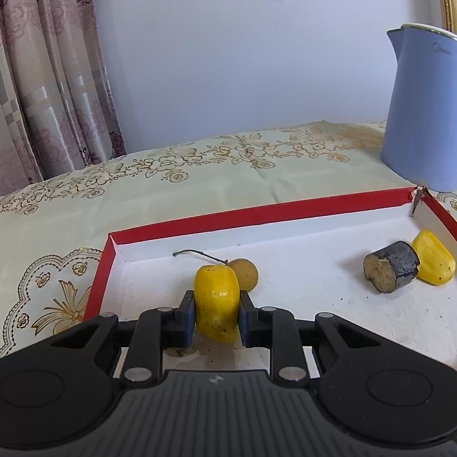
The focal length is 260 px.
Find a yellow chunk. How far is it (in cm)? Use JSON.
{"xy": [217, 288], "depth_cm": 13.3}
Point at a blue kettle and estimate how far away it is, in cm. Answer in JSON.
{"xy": [429, 145], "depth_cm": 25.4}
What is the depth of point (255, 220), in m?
0.225
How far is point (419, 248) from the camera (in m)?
0.172
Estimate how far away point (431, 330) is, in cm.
14.0
